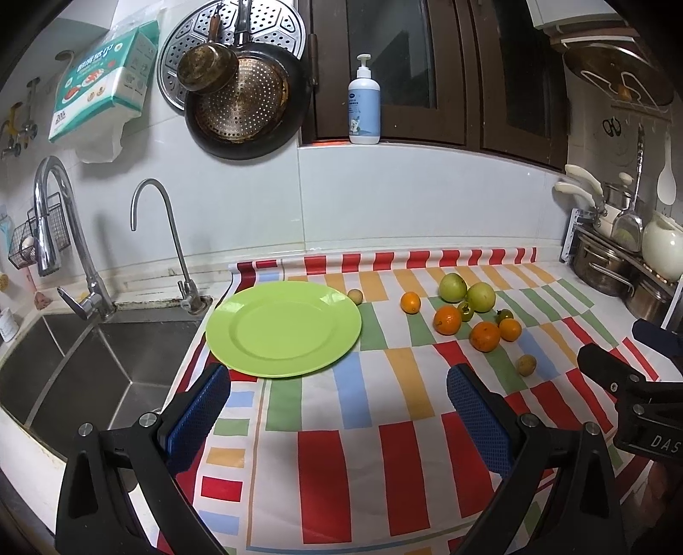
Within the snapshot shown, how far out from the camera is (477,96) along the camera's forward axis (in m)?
0.422

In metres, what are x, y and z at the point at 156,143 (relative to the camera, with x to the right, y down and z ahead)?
(-0.362, -0.293, 0.368)

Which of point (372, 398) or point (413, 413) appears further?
point (372, 398)

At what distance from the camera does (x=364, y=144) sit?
0.438m

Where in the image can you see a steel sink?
(86, 367)

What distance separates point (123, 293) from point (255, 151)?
481 millimetres

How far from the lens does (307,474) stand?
0.636 feet

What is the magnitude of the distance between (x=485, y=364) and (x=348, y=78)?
22.30 inches

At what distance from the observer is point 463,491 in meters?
0.164

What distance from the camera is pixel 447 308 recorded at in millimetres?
347

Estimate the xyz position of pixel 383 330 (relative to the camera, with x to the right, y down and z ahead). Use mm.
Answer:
(65, 57, 371)

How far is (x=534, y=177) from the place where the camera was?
1.519ft

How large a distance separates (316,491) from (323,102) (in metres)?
0.611

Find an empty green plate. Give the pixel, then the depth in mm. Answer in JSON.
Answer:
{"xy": [284, 327], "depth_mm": 374}

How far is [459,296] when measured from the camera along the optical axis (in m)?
0.401

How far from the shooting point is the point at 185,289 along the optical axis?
433mm

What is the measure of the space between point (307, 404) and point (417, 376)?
132mm

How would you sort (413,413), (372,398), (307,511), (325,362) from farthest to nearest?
1. (325,362)
2. (372,398)
3. (413,413)
4. (307,511)

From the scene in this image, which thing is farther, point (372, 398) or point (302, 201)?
point (302, 201)
